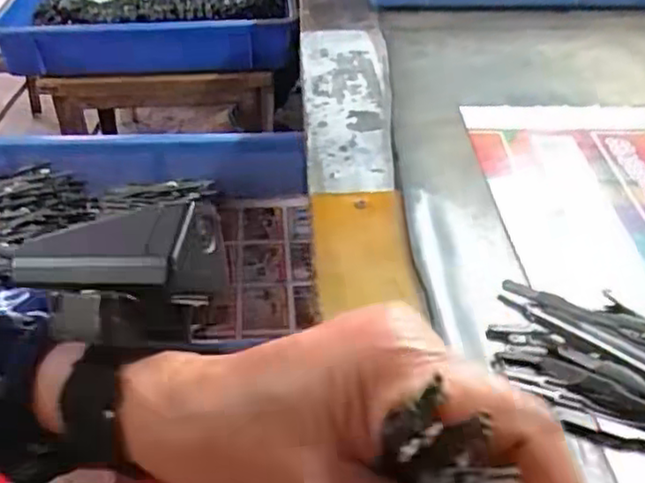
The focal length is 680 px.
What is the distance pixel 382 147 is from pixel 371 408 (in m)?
0.34

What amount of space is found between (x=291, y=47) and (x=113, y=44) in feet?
0.80

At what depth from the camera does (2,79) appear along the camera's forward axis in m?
1.72

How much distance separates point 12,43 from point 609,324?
0.87 m

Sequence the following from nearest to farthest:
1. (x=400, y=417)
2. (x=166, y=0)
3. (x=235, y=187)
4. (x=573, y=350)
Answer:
(x=400, y=417), (x=573, y=350), (x=235, y=187), (x=166, y=0)

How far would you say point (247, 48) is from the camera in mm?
936

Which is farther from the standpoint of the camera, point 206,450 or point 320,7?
point 320,7

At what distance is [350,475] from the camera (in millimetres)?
172

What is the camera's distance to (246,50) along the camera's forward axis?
93.9 cm

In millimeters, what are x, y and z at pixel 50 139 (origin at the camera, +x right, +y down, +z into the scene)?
(-268, -100, 653)

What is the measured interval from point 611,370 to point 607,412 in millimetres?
21

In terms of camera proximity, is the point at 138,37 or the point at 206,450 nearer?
the point at 206,450

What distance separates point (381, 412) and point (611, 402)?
18.5cm

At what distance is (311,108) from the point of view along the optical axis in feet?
1.76

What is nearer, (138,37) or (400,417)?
(400,417)

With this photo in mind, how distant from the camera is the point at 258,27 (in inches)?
36.36

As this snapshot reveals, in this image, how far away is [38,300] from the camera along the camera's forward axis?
0.27m

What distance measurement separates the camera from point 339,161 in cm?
47.8

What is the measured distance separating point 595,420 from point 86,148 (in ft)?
1.71

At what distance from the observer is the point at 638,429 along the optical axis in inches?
11.96

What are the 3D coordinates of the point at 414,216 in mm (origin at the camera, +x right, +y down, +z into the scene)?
(56, -16, 425)

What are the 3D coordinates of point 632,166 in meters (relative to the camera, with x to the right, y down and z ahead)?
(0.212, -0.052, 0.478)

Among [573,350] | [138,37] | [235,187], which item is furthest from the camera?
[138,37]
